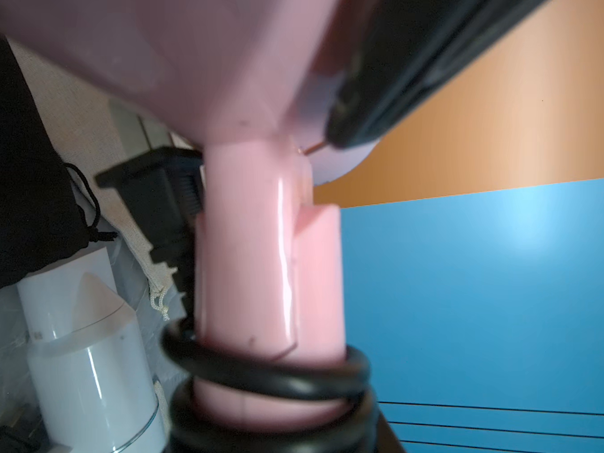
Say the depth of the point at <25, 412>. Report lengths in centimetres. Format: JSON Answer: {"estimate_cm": 18.8}
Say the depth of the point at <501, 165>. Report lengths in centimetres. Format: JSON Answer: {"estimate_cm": 40.6}
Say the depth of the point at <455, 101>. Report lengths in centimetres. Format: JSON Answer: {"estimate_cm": 39.7}
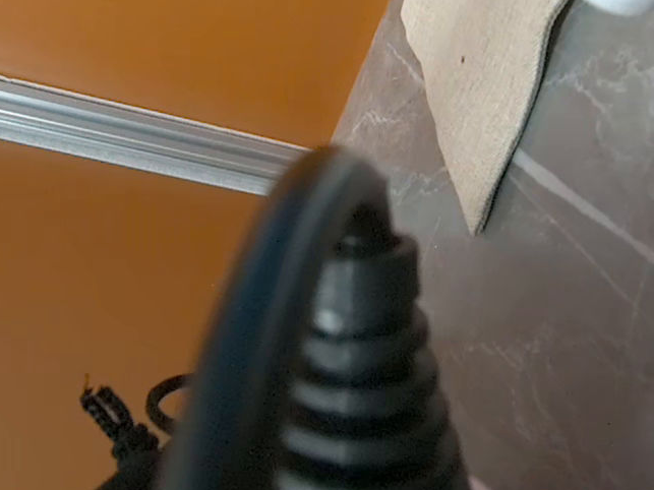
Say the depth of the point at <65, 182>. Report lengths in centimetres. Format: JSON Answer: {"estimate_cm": 69.1}
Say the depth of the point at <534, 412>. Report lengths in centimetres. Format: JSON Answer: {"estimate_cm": 18.4}
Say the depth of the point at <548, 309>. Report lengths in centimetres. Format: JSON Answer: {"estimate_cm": 18.5}
